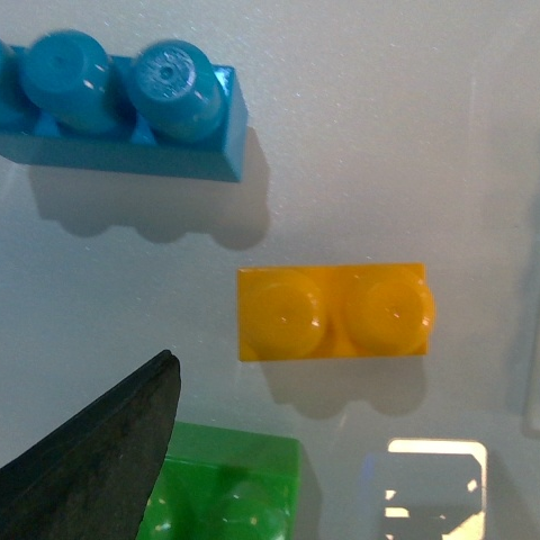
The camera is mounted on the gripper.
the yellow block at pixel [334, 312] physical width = 1.1 inches
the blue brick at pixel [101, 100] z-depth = 5.4 inches
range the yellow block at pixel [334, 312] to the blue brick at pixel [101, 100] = 3.8 inches
